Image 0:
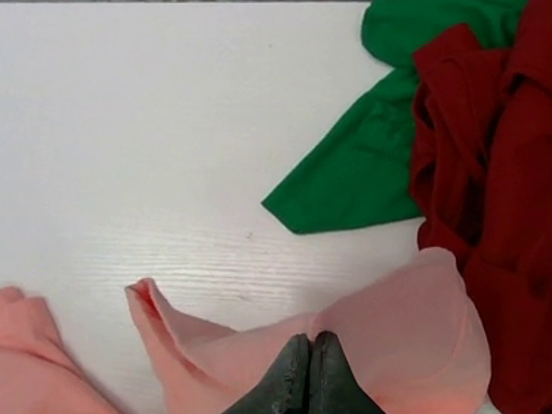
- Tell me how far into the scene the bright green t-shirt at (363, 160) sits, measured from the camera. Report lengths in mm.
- Roughly 450 millimetres
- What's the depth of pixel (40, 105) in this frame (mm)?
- Roughly 533 millimetres
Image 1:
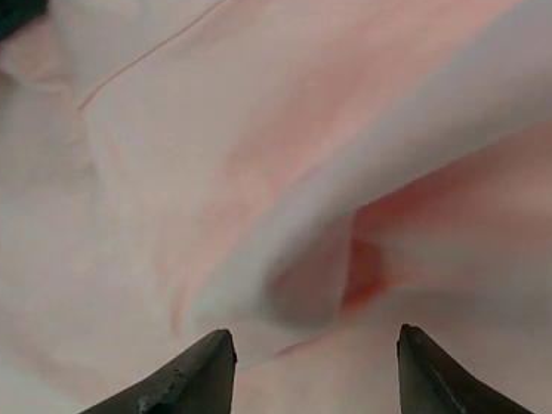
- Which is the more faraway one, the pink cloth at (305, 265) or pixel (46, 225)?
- Pixel (46, 225)
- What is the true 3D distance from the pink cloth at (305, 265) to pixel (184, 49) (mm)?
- Roughly 76 millimetres
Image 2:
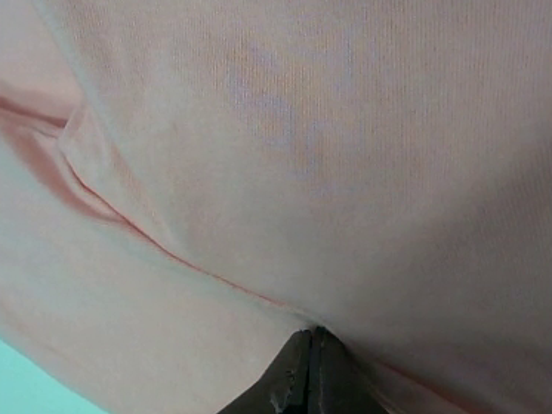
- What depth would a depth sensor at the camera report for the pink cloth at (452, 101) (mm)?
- Roughly 101 millimetres
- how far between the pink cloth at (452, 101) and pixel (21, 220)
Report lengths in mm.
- Roughly 156 millimetres
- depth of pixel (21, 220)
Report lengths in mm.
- Roughly 205 millimetres
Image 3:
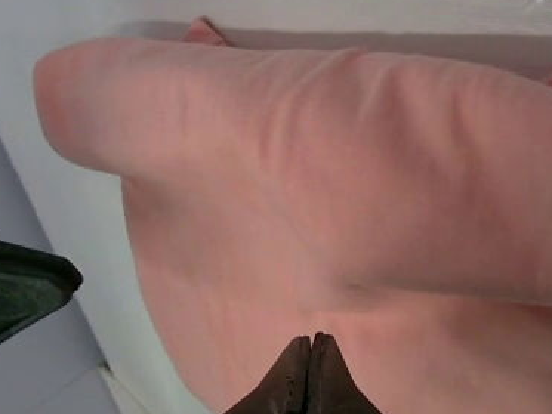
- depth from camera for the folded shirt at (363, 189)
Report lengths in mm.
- Roughly 143 millimetres
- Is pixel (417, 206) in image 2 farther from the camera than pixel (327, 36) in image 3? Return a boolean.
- False
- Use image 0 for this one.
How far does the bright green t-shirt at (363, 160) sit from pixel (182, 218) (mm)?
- Roughly 154 millimetres
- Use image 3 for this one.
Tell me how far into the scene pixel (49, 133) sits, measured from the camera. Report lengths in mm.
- Roughly 285 millimetres
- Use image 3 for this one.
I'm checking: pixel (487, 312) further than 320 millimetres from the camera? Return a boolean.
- False
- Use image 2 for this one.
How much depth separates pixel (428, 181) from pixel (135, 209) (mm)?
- Roughly 52 millimetres
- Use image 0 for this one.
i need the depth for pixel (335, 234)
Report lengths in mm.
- Roughly 457 millimetres
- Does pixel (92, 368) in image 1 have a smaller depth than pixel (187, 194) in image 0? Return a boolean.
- True
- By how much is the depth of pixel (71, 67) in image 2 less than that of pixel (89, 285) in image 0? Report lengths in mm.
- 343 millimetres
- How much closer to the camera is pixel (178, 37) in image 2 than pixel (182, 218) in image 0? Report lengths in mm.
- 352 millimetres
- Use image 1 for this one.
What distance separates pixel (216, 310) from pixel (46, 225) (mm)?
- Roughly 91 millimetres
